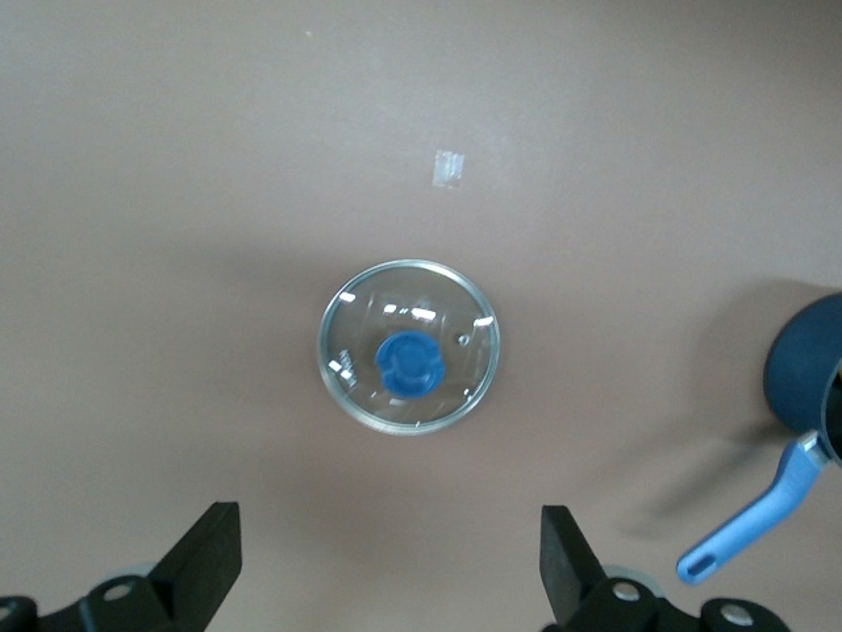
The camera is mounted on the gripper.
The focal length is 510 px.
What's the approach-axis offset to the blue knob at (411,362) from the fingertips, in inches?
About 10.9 in

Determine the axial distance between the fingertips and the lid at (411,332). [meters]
About 0.283 m

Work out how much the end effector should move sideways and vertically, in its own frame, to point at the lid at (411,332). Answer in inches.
0.1 in left / 1.1 in up

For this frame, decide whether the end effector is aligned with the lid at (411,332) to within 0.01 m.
No

